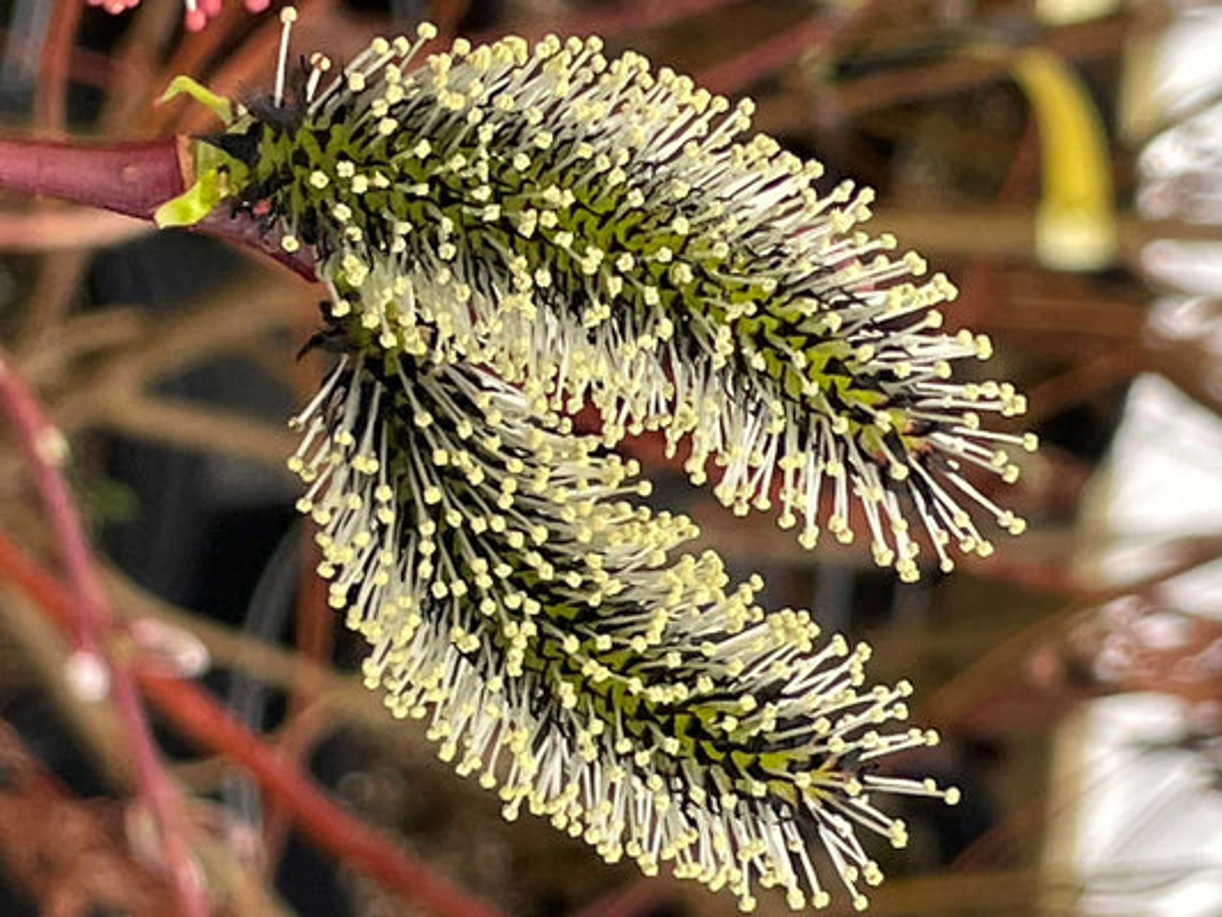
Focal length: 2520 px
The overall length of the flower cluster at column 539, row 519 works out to 0.045 m.
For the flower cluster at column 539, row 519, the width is 0.031 m.
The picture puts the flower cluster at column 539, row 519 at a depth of 0.119 m.
